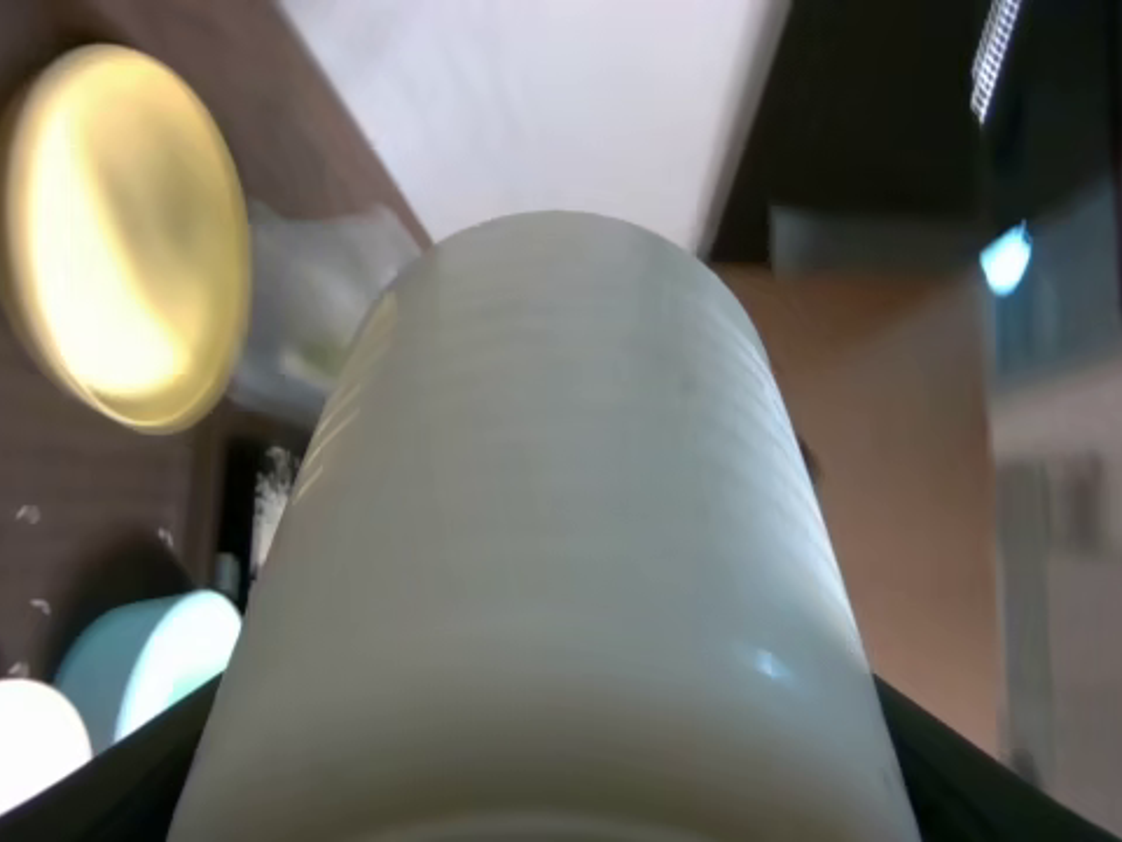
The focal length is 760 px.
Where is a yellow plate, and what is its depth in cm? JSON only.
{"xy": [118, 235], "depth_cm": 38.3}
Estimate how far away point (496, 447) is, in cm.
7.8
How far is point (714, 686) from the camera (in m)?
0.062
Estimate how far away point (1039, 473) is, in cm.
309.9
